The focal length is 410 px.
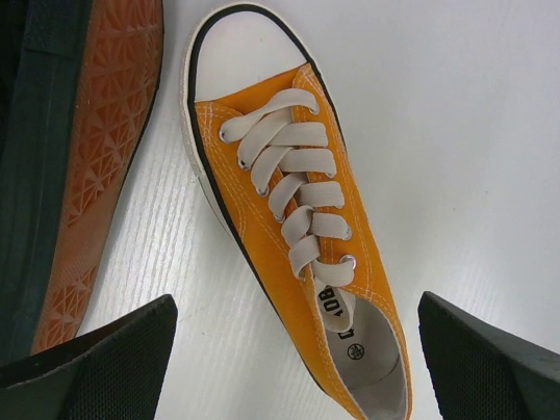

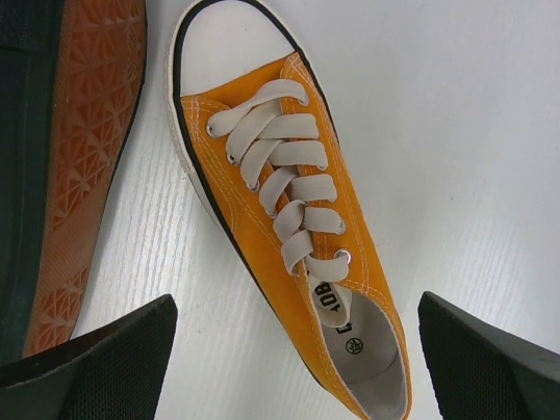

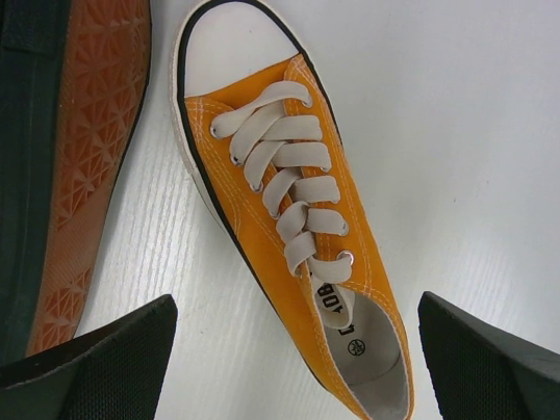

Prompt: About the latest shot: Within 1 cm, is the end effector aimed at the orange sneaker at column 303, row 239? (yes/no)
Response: no

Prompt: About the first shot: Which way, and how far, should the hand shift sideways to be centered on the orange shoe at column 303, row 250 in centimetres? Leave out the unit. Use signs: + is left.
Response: -0.4

